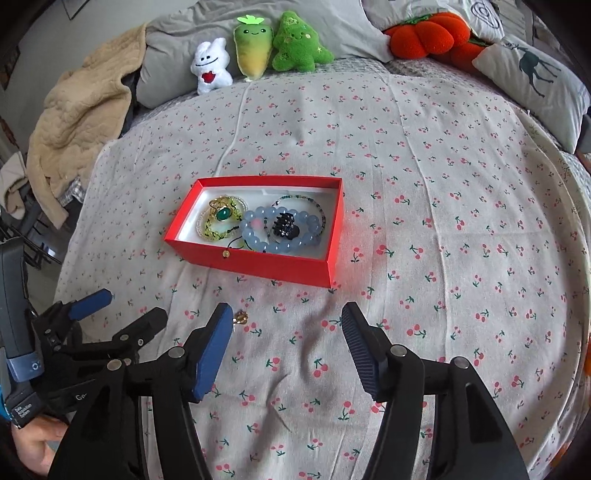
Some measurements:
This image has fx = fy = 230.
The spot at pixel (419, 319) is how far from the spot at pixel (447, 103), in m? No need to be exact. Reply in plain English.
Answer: Straight-line distance, the spot at pixel (447, 103) to the spot at pixel (419, 319): 0.40 m.
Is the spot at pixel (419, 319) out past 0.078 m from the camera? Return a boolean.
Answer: true
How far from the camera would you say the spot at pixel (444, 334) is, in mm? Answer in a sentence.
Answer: From the lens, the spot at pixel (444, 334) is about 162 mm away.
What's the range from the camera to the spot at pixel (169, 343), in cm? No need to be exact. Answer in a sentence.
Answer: The spot at pixel (169, 343) has a depth from the camera of 22 cm.
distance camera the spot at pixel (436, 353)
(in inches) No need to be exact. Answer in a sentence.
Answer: The spot at pixel (436, 353) appears at a camera distance of 6 in.
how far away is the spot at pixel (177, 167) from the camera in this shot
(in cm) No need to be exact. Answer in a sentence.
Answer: The distance from the camera to the spot at pixel (177, 167) is 37 cm.
